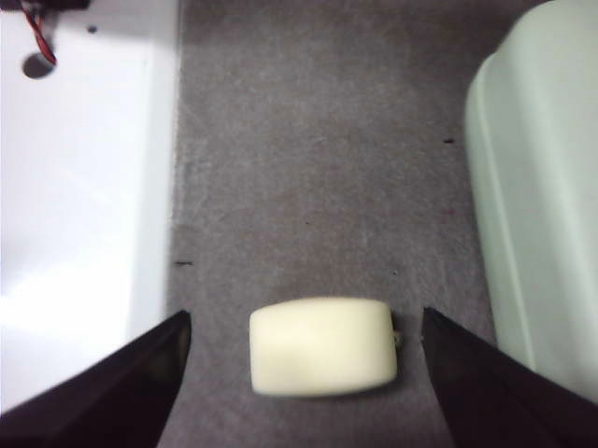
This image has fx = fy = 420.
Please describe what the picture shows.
A pale yellow, rounded block-like object lies between two dark gripper fingers on a mottled grey surface, with a white panel on the left and a pale green rounded object on the right.
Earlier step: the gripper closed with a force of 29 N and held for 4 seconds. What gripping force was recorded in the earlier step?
29 N
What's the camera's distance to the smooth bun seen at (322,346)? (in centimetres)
16.2 centimeters.
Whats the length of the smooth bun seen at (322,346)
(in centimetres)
6.1 centimeters.
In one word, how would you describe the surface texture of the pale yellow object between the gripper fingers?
Smooth
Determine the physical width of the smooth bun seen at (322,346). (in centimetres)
3.7 centimeters.
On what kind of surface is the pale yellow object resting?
A mottled dark grey surface
